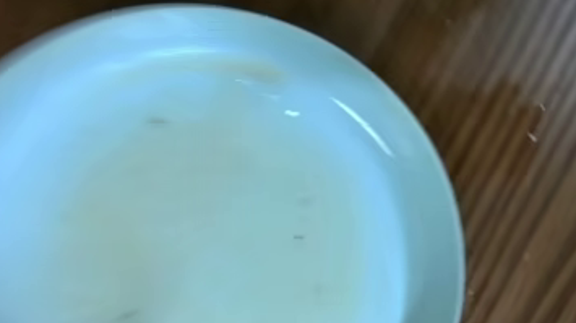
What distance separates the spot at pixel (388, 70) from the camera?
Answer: The distance between the lens and the spot at pixel (388, 70) is 0.208 m.
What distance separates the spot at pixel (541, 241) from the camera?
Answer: The distance between the lens and the spot at pixel (541, 241) is 0.218 m.
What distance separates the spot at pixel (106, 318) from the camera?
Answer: The distance between the lens and the spot at pixel (106, 318) is 0.214 m.
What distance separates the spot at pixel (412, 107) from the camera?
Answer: The distance between the lens and the spot at pixel (412, 107) is 0.210 m.
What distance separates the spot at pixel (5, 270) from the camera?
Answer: The distance between the lens and the spot at pixel (5, 270) is 0.206 m.
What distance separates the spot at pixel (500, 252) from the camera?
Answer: The distance between the lens and the spot at pixel (500, 252) is 0.218 m.
